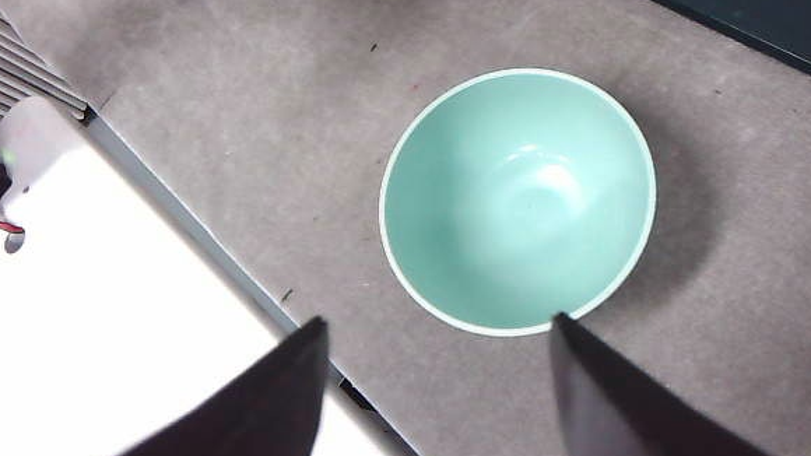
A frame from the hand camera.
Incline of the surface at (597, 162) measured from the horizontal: 57°
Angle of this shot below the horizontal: 62°
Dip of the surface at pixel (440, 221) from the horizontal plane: 62°
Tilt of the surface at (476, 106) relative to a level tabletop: 61°
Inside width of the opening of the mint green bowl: 4.5 in
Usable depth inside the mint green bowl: 2.1 in
